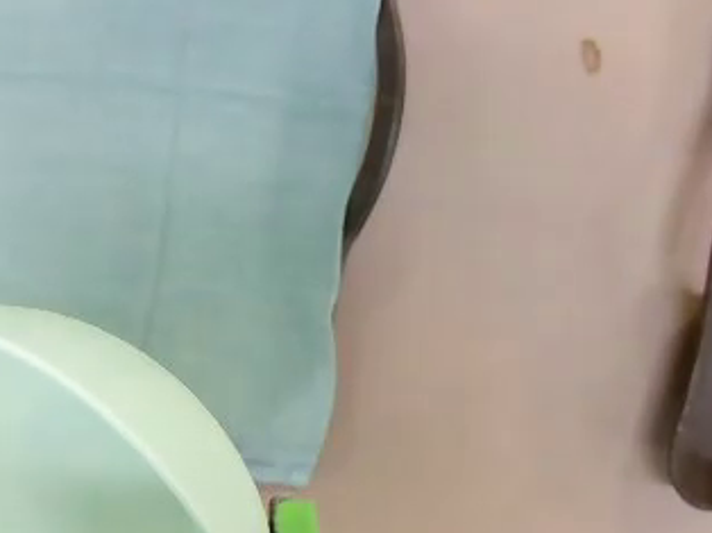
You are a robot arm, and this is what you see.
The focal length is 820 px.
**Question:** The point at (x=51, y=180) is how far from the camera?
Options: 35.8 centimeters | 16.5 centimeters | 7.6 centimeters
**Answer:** 35.8 centimeters

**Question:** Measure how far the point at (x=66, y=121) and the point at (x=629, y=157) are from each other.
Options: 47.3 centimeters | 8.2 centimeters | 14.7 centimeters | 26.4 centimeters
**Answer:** 26.4 centimeters

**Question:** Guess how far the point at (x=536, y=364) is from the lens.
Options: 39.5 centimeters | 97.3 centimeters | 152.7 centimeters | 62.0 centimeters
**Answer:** 39.5 centimeters

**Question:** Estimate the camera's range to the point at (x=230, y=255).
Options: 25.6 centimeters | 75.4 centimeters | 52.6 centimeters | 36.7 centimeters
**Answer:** 36.7 centimeters

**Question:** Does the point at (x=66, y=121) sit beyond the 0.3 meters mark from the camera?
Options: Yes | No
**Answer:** Yes

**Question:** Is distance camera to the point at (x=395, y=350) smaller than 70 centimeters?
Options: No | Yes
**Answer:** Yes

